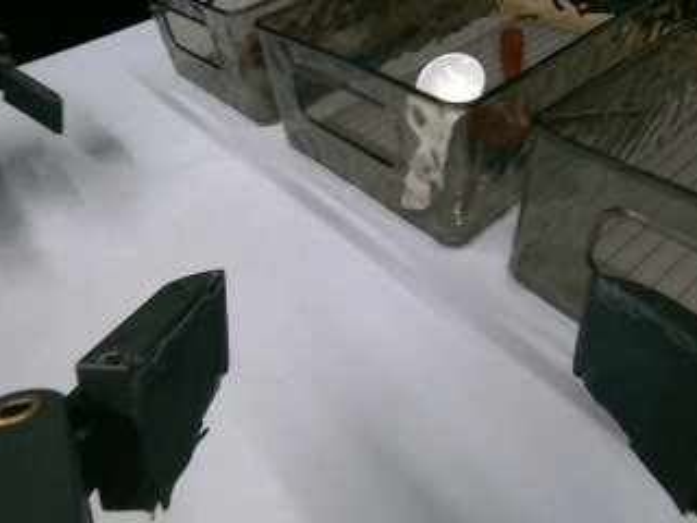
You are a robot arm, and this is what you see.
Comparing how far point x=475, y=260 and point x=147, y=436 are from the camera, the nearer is point x=147, y=436.
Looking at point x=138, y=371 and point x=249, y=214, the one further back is point x=249, y=214.
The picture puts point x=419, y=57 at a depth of 357 mm.
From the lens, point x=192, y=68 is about 372 mm away.
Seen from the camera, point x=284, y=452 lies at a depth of 172 mm.
